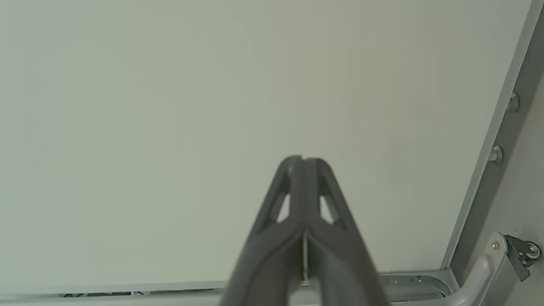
### The point at (362,159): less than 19 inches from camera?
no

### How far away from the viewer does the point at (433,48) sit (inches)? No need to be exact. Write numbers in words.
twenty-five inches

### Using depth, how far is the point at (351,12) from the point at (90,265) (inches)? No need to be exact. Write numbers in words.
twenty-seven inches

### Estimate the real-world distance between the point at (104,77) and the point at (362,159). Answer in inches. No need to be exact. Write numbers in words.
eighteen inches

### How far from the camera would you say the point at (104,77) is (inches)? No need to be exact. Write numbers in words.
twenty-five inches

